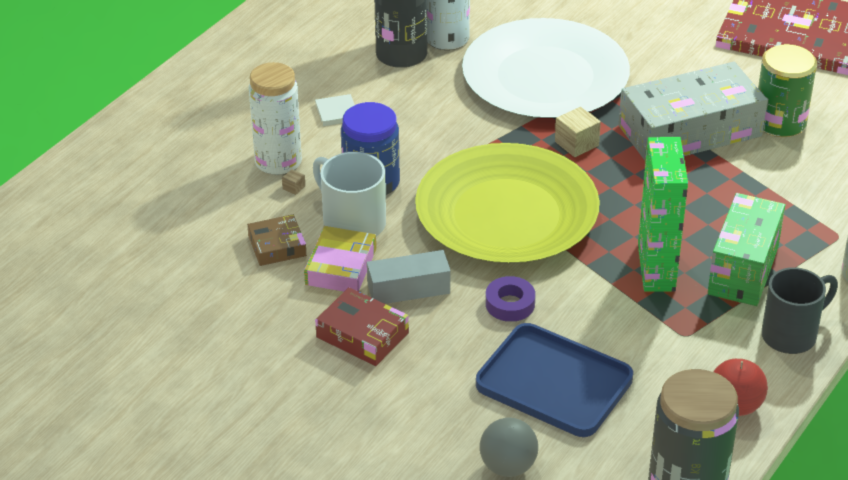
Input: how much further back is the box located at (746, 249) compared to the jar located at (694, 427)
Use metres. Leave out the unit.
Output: 0.32
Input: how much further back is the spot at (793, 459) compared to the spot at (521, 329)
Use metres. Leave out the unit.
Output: 0.81
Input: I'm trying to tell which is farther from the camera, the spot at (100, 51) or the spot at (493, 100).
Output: spot at (100, 51)
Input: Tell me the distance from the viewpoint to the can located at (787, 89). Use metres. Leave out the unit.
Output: 2.49
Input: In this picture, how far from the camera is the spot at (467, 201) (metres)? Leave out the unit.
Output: 2.45
